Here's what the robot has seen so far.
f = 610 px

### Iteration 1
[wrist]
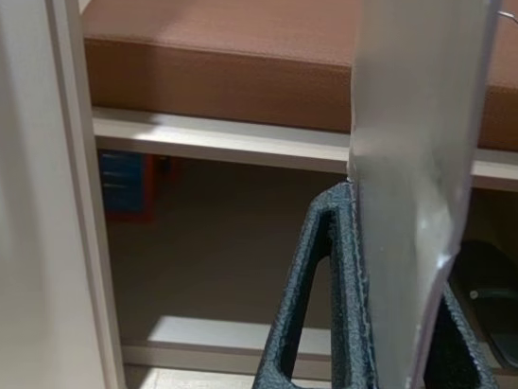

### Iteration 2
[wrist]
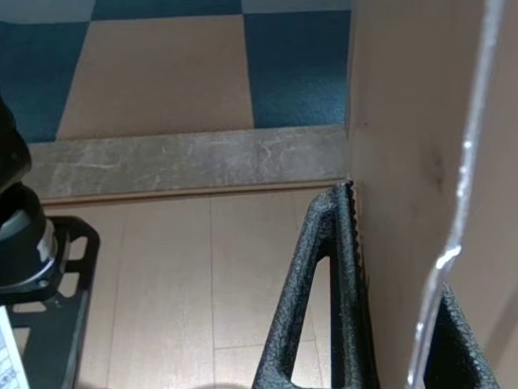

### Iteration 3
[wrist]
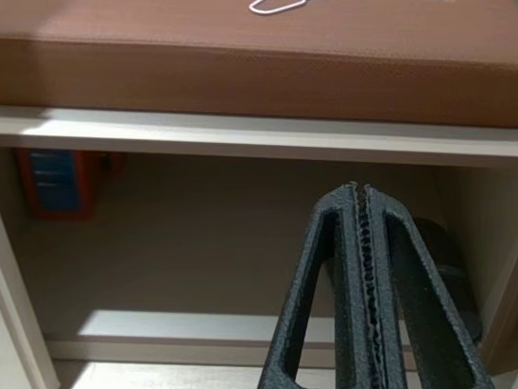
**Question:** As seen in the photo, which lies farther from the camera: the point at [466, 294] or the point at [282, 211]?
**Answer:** The point at [282, 211]

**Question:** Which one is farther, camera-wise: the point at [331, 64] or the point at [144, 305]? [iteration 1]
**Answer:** The point at [144, 305]

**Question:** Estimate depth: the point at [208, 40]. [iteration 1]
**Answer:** Around 70.2 cm

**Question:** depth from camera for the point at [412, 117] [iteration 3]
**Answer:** Around 72.6 cm

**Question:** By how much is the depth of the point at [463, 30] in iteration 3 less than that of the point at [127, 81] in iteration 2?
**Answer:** 117.0 cm

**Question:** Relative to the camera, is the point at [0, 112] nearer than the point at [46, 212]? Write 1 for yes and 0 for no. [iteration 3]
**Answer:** 1

